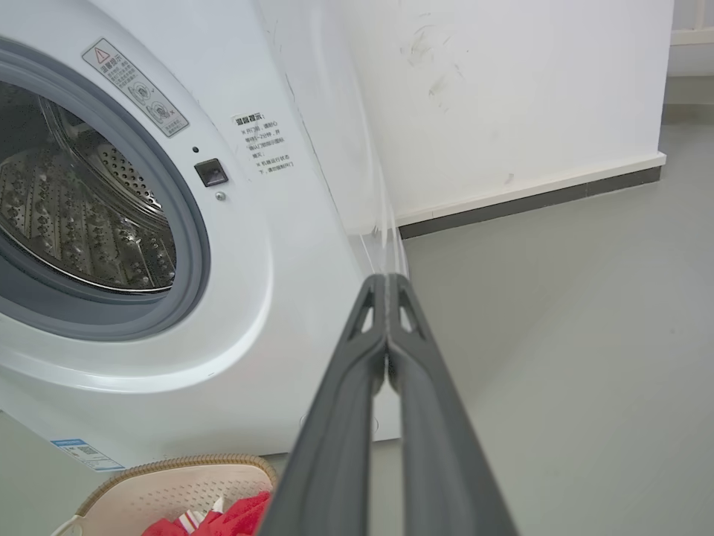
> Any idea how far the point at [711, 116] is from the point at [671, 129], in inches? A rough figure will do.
about 4 inches
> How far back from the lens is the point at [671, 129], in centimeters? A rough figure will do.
about 105 centimeters
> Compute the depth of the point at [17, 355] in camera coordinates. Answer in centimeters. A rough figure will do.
about 51 centimeters
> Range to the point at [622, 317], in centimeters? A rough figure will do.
about 63 centimeters
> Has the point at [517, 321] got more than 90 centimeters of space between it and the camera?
no
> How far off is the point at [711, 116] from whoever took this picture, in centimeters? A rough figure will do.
about 100 centimeters
